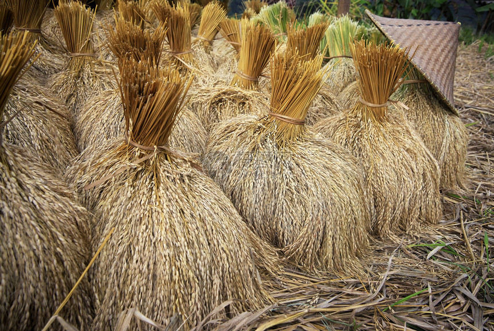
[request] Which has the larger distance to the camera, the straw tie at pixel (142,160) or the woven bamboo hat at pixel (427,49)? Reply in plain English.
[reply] The woven bamboo hat is the farther one.
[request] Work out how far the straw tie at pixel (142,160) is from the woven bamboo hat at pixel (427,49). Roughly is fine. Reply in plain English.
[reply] About 0.81 meters apart.
